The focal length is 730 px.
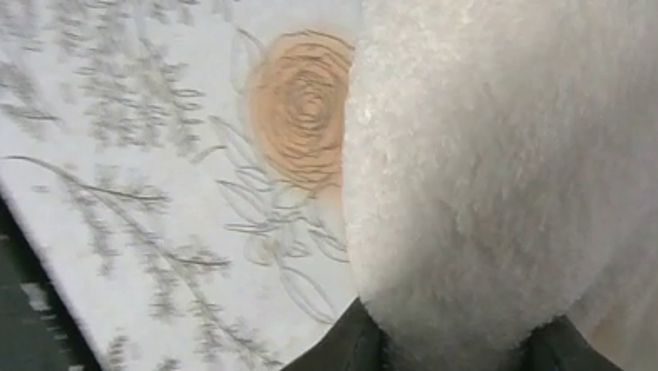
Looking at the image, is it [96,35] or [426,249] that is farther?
[96,35]

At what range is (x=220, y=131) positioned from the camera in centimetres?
20.2

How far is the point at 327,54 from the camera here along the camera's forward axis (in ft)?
0.591

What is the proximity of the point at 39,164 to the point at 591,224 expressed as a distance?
18.7 centimetres

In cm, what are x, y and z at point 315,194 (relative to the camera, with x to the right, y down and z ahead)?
(-0.3, 0.2, 18.9)

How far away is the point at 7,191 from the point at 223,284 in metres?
0.086

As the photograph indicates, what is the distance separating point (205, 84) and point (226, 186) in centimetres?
2.7

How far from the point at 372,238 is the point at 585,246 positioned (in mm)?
32

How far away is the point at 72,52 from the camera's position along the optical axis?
0.225 m

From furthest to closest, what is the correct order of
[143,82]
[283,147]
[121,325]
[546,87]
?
1. [121,325]
2. [143,82]
3. [283,147]
4. [546,87]

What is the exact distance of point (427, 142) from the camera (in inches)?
4.08

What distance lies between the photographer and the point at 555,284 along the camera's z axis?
0.349ft

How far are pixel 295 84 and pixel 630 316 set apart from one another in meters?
0.101

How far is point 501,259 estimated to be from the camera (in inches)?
4.13

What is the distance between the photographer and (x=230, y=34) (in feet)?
0.638

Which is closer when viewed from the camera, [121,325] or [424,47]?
[424,47]

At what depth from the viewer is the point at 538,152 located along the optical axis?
9.9 centimetres

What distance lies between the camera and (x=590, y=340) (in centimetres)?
12.0

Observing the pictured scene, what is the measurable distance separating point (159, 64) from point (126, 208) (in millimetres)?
45

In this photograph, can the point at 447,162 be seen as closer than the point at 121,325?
Yes

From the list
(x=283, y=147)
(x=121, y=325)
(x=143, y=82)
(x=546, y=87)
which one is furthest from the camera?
(x=121, y=325)

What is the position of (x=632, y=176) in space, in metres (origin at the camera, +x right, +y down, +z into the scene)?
(0.045, -0.001, 0.101)

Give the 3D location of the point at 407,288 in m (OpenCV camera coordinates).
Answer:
(0.012, 0.016, 0.110)
